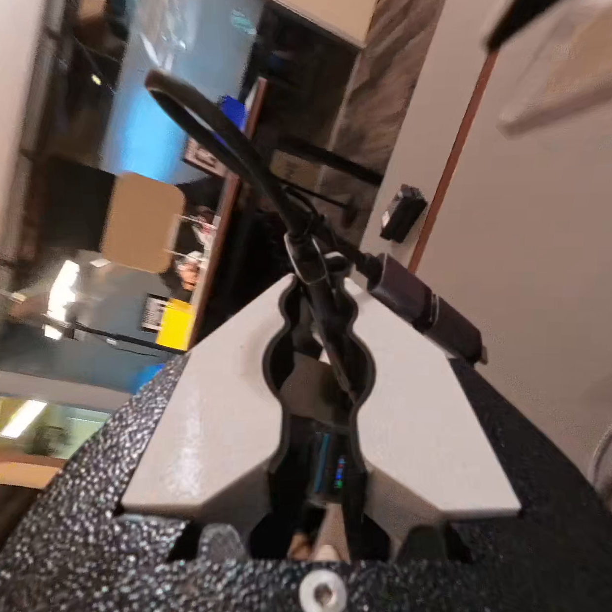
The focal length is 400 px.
[request] What's the depth of pixel x=14, y=346 in this frame, in m? Leave out the unit.
[reply] 3.61
[request] Work out how far pixel x=358, y=115 is from pixel x=241, y=192. Measure in m. Leave out the unit.
[reply] 2.08
[request] Guess how far pixel x=241, y=192 is from the lens. Measure in m. Leave out the unit.
[reply] 1.65
[request] Tell me the distance between the camera and pixel x=213, y=60. Measure in m. Leave out the unit.
[reply] 3.50
[request] Let me check the distance from pixel x=542, y=204 to pixel x=32, y=103. Measure in m. Leave out the unit.
[reply] 4.05
